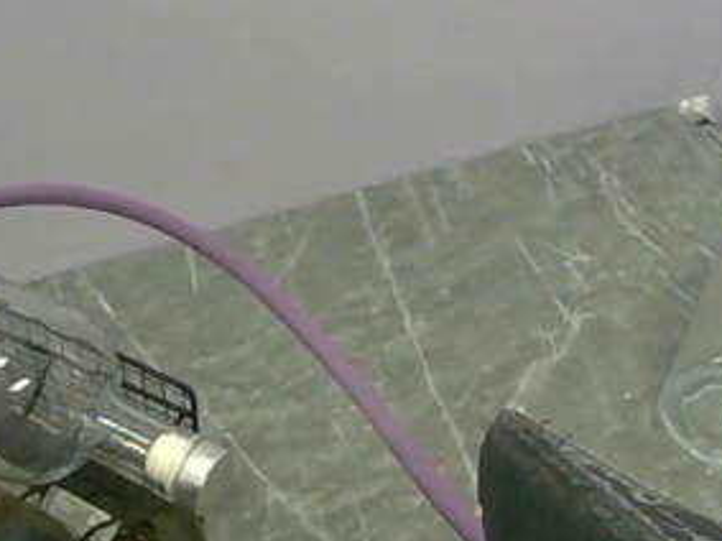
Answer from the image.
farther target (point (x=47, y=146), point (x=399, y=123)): point (x=399, y=123)
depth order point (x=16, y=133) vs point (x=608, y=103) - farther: point (x=608, y=103)
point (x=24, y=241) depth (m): 0.785
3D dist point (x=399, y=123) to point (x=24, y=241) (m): 0.316
